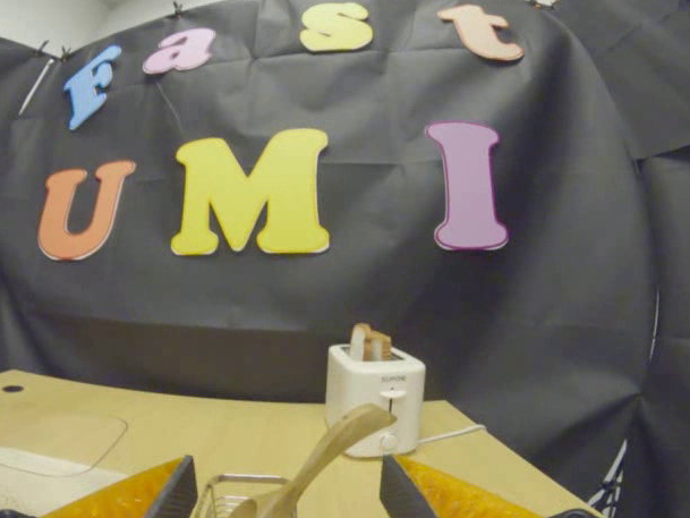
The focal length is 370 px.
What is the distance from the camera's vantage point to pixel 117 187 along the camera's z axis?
0.828m

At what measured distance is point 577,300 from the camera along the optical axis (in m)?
0.694

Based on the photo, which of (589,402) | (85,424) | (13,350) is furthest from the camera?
(13,350)

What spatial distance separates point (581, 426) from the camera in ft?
2.093

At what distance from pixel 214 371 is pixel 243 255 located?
292mm

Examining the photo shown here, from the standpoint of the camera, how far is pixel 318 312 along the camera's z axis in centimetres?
73.4

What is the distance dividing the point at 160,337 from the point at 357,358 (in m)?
0.452

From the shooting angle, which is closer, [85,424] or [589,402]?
[85,424]

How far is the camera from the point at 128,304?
75.5 centimetres

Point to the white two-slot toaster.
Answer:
(375, 397)

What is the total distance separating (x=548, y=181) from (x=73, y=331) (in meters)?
1.209

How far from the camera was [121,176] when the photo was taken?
83.5cm

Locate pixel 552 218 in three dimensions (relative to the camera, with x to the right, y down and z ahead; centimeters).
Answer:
(44.9, -12.0, 71.9)

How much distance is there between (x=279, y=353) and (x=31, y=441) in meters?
0.525

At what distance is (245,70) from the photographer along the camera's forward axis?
85.8 centimetres

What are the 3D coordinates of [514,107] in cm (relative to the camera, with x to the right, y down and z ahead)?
(40.5, -41.7, 74.6)

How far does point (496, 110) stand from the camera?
0.749m

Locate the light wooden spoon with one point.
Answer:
(306, 480)

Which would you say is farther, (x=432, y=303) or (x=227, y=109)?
(x=227, y=109)
